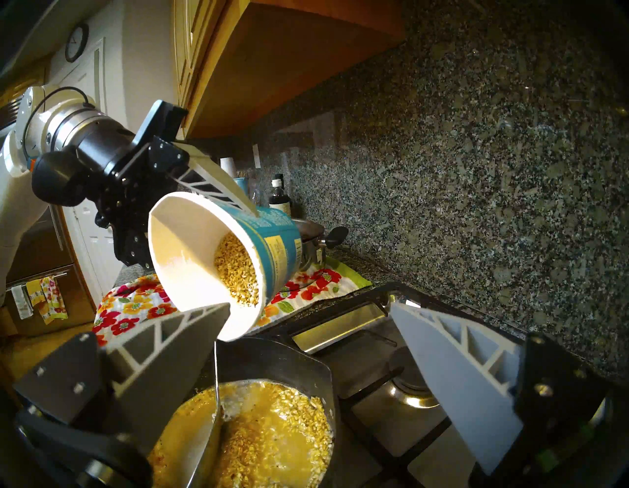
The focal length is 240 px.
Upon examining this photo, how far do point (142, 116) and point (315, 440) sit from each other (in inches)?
66.21

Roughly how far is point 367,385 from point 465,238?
0.279 m

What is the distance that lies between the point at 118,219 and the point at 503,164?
44.9 centimetres

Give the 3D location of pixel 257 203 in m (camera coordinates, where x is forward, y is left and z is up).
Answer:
(1.268, 0.282, 0.205)

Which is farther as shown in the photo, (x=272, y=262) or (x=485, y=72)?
(x=485, y=72)

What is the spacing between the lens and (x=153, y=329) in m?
0.074

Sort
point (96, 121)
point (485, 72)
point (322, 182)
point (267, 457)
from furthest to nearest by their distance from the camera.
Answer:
point (322, 182) > point (485, 72) > point (96, 121) > point (267, 457)

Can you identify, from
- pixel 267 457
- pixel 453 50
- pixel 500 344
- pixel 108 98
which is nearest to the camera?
pixel 500 344

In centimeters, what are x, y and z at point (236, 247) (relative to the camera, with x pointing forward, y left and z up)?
(18.3, 5.7, -0.4)

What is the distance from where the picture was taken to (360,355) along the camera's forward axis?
29.5 centimetres

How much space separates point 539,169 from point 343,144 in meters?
0.420

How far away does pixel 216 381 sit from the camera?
189 millimetres

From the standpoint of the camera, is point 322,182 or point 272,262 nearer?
point 272,262

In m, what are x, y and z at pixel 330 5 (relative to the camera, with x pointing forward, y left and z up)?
(0.282, -0.028, 0.335)

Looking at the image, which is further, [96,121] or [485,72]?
[485,72]

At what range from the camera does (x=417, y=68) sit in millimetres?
361

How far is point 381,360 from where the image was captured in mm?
284

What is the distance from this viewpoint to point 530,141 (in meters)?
0.252

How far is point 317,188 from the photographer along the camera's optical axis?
73.2 centimetres

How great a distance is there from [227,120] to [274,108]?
25.1cm

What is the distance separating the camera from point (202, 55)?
1.549 feet

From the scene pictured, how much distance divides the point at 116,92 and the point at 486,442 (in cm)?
184.5

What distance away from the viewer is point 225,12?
31.1 cm
